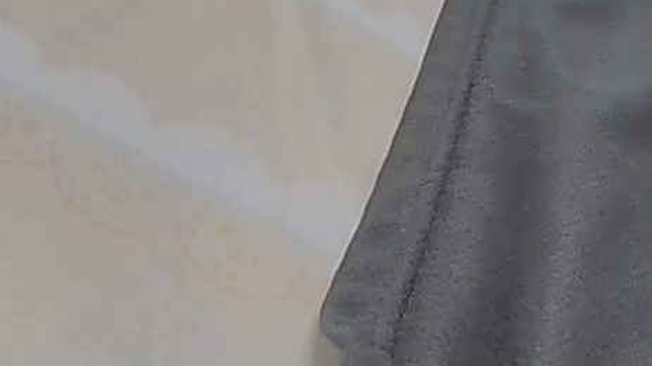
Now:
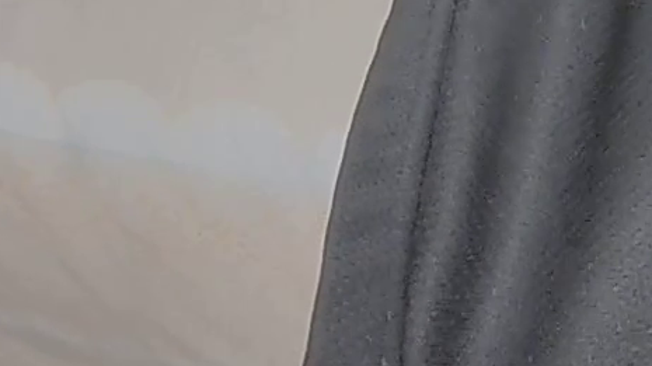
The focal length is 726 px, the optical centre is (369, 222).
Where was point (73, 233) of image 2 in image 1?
out of view
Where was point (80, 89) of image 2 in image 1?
out of view
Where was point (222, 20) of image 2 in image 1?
[56, 319]
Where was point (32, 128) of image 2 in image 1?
out of view
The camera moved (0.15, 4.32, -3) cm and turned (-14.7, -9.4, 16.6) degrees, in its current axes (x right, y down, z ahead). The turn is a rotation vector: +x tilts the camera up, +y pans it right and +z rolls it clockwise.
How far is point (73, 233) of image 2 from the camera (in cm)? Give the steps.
Same point in image 1: out of view, so can't triangulate
Estimated depth ≈ 16.1 cm
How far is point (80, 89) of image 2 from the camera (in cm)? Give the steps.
Same point in image 1: out of view, so can't triangulate
Estimated depth ≈ 15.5 cm
